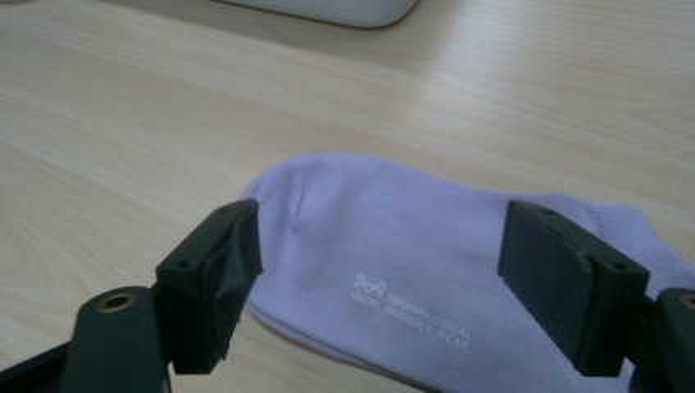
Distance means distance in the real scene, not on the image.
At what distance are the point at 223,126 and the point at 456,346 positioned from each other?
0.516ft

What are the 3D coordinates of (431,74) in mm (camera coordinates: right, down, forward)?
(49, -71, 206)

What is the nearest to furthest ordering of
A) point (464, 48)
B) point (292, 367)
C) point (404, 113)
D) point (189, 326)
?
1. point (189, 326)
2. point (292, 367)
3. point (404, 113)
4. point (464, 48)

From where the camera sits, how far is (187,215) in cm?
16.6

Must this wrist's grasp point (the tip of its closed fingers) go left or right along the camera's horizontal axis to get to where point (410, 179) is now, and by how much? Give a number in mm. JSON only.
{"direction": "right", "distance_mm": 21}

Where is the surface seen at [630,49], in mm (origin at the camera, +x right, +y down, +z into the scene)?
(164, -85, 205)

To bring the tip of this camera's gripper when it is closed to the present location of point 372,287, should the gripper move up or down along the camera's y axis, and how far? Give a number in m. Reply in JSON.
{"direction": "down", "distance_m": 0.029}

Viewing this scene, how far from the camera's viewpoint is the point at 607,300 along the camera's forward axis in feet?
0.21

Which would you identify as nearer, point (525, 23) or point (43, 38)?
point (525, 23)

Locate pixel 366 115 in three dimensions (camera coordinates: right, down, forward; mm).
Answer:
(11, -44, 192)

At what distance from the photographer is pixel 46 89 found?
22.9 cm

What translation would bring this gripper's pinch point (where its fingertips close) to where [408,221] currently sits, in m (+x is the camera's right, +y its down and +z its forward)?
(0.018, 0.005, 0.042)

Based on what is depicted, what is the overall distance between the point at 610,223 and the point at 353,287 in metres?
0.11

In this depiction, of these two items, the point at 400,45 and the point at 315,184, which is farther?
the point at 400,45

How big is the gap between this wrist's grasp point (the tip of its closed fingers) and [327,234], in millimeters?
47

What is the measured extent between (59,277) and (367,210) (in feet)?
0.45

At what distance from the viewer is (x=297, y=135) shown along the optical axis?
189 mm

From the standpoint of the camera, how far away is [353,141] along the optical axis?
0.18 m

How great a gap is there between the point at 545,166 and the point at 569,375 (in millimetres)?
90

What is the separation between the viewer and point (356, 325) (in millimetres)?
132

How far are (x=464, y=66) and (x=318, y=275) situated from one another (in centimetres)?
14.9

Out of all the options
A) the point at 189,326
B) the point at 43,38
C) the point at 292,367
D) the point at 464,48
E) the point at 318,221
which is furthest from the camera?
the point at 43,38

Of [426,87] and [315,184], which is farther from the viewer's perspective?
[426,87]

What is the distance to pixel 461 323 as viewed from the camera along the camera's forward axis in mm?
129

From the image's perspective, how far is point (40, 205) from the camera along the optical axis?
0.581 ft

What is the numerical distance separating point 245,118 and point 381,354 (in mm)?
141

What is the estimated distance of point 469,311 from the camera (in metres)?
0.13
